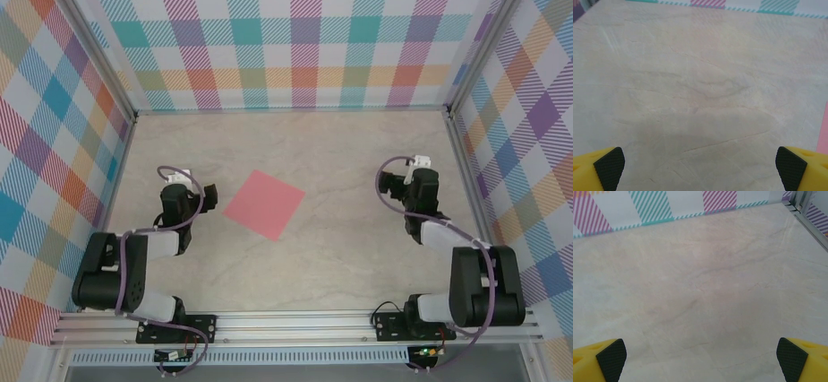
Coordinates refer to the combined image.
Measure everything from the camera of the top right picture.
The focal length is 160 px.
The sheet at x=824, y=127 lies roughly 18.1cm from the fingertips.
